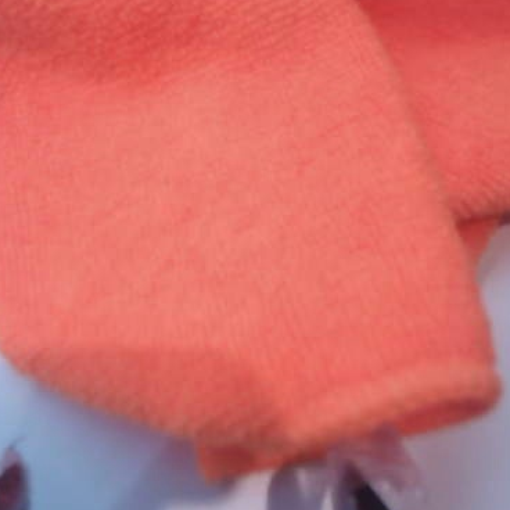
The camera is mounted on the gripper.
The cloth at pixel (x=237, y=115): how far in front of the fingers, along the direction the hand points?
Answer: 72 mm
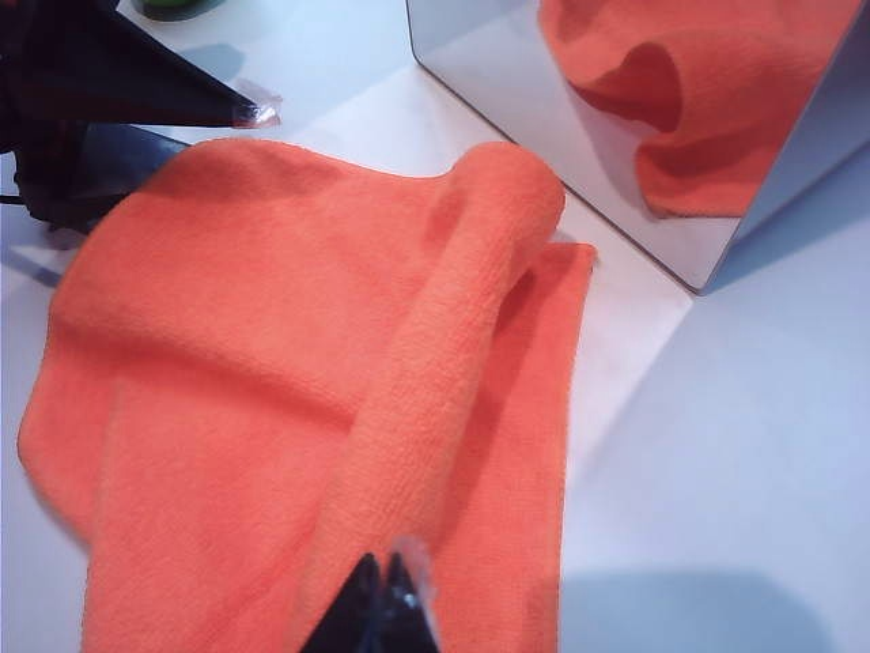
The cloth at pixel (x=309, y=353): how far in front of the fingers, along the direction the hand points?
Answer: 141 mm
